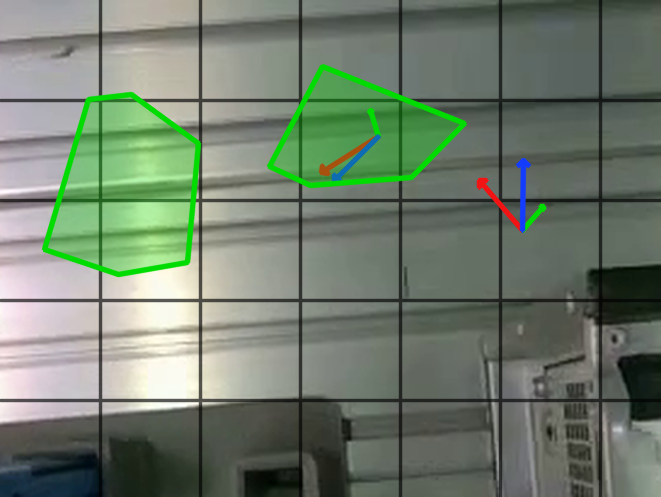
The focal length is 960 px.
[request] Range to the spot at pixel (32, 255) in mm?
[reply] It's about 383 mm away.
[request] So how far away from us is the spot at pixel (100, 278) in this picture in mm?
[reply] About 380 mm from the camera.
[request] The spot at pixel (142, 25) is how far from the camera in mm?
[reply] Close to 397 mm.
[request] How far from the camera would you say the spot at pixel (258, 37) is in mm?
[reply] Somewhere near 395 mm.
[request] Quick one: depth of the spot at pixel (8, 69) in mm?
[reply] Around 396 mm.
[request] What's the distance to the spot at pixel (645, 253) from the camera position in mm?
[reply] Around 375 mm.
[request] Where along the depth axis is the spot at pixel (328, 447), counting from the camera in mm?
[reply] That's 360 mm.
